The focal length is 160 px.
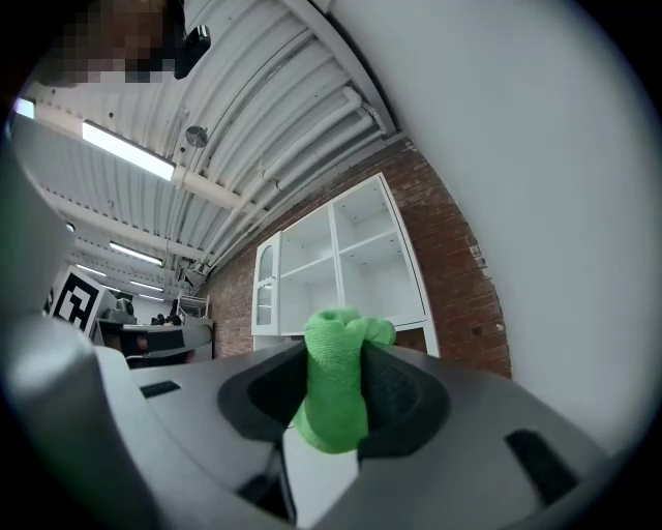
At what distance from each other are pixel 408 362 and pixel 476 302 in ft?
2.553

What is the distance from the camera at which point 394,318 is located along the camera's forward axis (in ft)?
1.544

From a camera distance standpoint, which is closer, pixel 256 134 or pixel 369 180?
pixel 369 180

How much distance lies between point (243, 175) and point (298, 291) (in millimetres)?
1625

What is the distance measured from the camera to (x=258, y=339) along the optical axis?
2.977 feet

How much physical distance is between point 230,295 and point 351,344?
8.909ft

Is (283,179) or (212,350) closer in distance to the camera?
(283,179)

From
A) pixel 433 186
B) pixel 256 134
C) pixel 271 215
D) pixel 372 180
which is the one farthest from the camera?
pixel 271 215

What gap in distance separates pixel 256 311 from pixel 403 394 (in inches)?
42.09

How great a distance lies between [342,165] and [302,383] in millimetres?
1600

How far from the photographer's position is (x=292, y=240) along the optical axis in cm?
108.8

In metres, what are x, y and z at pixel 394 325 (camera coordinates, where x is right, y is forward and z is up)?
(0.198, 0.465, -0.197)

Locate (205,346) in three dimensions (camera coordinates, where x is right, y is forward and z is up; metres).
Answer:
(-2.246, 2.117, -1.444)

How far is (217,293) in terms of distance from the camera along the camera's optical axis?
2.675 metres

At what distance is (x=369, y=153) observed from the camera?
1.196 m

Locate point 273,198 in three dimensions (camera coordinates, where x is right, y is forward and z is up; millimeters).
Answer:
(-618, 1506, 691)

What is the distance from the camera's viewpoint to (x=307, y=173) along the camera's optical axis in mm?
1329

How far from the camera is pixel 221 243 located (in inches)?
90.59

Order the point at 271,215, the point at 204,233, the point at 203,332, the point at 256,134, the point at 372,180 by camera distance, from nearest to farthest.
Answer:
1. the point at 372,180
2. the point at 256,134
3. the point at 271,215
4. the point at 203,332
5. the point at 204,233

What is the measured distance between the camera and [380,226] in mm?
875

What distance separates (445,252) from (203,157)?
7.879ft

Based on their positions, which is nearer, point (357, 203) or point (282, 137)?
point (357, 203)

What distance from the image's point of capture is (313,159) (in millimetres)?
1156
